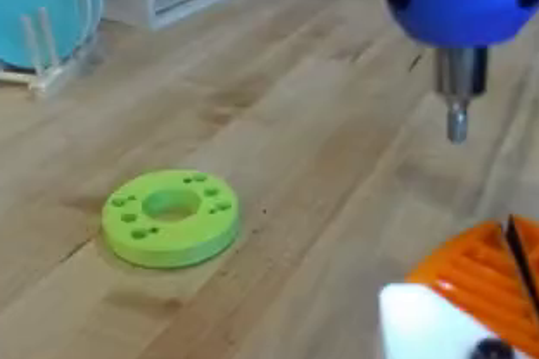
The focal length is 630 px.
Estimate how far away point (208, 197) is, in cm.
43.4
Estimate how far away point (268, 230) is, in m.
0.442
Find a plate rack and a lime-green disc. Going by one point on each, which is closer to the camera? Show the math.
Plate rack: pixel (42, 81), depth: about 56.6 cm
Lime-green disc: pixel (171, 216), depth: about 43.7 cm
Compare the depths: 43.7 < 56.6
Answer: lime-green disc
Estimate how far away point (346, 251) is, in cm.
43.1
